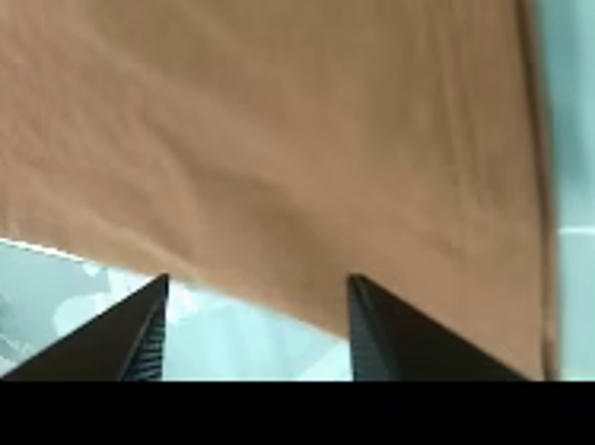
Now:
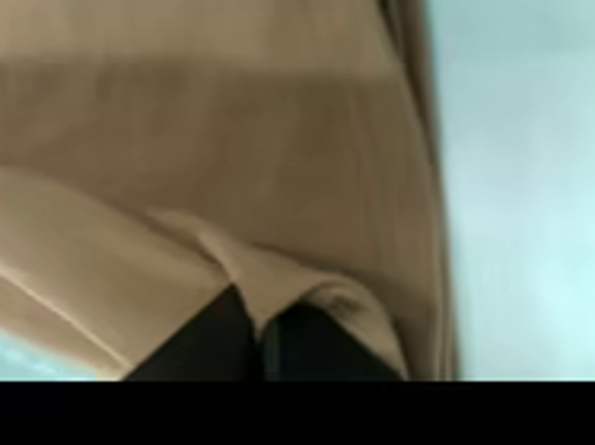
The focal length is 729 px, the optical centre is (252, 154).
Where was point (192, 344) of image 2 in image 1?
on the gripper
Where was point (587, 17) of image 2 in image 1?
out of view
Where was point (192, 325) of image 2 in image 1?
on the gripper
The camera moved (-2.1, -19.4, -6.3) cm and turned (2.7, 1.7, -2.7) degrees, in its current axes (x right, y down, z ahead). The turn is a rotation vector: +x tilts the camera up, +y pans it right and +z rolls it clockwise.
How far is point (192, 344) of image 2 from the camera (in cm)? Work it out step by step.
In image 1: it moves with the camera, so can't triangulate
Estimated depth ≈ 14.7 cm
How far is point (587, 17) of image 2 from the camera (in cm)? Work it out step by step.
In image 1: out of view, so can't triangulate
Estimated depth ≈ 15.4 cm
